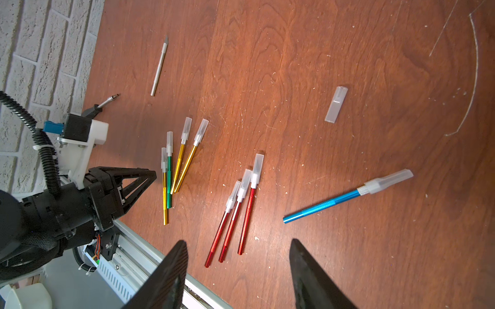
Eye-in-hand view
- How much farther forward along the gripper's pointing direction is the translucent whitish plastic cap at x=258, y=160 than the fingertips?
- The translucent whitish plastic cap at x=258, y=160: 16.1 centimeters.
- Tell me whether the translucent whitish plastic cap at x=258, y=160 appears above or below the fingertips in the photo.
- The translucent whitish plastic cap at x=258, y=160 appears above the fingertips in the photo.
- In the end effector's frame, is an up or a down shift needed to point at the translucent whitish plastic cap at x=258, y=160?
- Move down.
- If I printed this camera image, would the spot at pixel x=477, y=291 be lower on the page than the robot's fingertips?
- Yes.
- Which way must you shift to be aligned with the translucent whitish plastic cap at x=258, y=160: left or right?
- Right!
